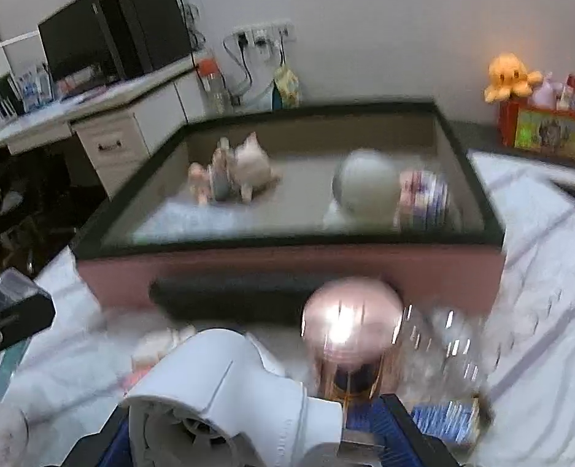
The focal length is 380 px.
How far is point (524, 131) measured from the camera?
3.236 feet

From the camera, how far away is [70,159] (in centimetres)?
208.8

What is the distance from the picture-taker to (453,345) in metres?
0.18

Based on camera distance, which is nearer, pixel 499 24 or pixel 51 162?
pixel 499 24

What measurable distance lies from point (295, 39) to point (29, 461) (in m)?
1.45

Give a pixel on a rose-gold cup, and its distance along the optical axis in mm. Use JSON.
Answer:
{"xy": [351, 337], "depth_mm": 152}

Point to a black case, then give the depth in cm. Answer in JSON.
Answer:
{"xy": [241, 294], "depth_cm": 20.7}

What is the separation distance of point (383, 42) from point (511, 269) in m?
1.21

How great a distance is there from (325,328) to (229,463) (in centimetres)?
8.6

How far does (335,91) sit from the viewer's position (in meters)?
1.38

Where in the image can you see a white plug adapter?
(223,436)

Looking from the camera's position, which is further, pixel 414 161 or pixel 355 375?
pixel 414 161

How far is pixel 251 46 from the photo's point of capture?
135.7 cm

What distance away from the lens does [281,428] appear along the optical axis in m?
0.08

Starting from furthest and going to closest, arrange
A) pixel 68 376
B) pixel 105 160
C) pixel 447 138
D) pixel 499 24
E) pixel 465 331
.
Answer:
pixel 105 160 > pixel 499 24 > pixel 447 138 > pixel 68 376 > pixel 465 331

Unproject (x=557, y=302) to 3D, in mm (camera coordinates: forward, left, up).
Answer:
(196, -175, -35)

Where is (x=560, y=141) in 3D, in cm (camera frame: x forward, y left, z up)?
(94.1, -85.4, 33.3)

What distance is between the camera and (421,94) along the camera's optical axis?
1.26 m

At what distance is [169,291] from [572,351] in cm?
24.5

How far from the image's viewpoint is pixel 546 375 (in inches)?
6.25

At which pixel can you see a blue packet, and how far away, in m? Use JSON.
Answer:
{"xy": [447, 420], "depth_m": 0.144}
